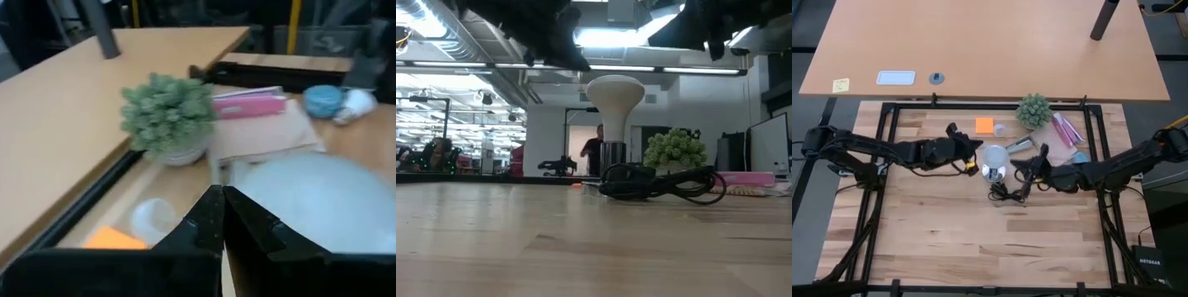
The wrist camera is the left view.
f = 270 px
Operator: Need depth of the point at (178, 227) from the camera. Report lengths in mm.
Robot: 69 mm
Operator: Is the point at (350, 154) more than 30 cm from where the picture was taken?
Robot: yes
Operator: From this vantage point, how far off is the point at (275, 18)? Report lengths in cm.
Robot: 217.6 cm
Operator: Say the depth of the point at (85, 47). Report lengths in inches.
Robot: 43.5 in
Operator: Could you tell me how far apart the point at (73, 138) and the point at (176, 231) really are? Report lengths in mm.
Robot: 568 mm
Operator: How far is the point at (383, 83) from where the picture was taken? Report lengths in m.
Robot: 0.469 m
